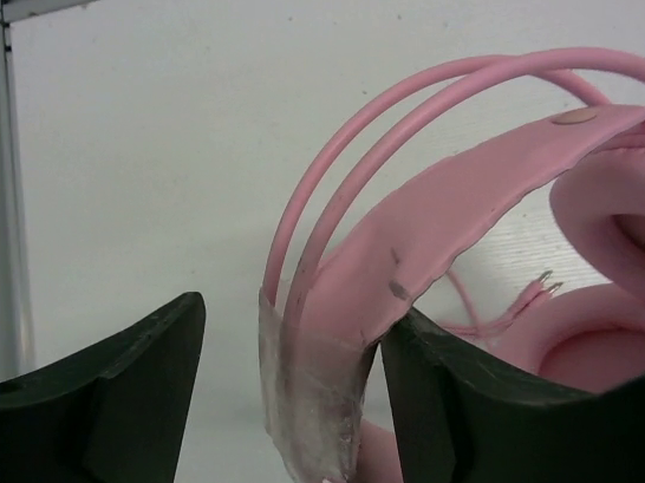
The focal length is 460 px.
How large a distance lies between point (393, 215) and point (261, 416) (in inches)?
13.61

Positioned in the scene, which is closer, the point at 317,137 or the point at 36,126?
the point at 317,137

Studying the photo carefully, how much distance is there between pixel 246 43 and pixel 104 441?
457 millimetres

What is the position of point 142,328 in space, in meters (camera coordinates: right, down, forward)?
(-0.043, 0.021, 0.107)

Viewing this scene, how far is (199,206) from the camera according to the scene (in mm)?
451

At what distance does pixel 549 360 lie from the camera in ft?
0.750

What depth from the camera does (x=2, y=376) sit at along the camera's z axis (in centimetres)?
51.6

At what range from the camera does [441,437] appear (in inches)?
3.22

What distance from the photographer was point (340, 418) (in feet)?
0.440

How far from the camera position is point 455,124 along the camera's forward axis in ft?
1.410

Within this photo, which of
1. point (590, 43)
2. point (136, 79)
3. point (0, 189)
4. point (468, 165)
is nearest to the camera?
point (468, 165)

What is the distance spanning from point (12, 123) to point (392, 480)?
55.6 centimetres

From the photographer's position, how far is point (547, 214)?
409 mm

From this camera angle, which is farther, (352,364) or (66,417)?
(352,364)

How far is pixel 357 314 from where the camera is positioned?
0.119m

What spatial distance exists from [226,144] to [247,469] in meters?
0.308

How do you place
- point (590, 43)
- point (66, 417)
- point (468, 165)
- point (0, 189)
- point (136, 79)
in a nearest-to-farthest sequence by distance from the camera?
1. point (66, 417)
2. point (468, 165)
3. point (590, 43)
4. point (136, 79)
5. point (0, 189)

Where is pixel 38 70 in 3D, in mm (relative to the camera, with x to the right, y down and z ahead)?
(-314, -189, 495)

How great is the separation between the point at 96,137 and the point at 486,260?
40.7cm

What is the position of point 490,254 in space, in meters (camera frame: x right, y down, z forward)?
(0.147, 0.011, 0.411)

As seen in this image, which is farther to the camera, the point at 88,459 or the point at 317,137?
the point at 317,137

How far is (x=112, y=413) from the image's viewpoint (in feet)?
0.266

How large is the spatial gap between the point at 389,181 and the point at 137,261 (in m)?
0.258
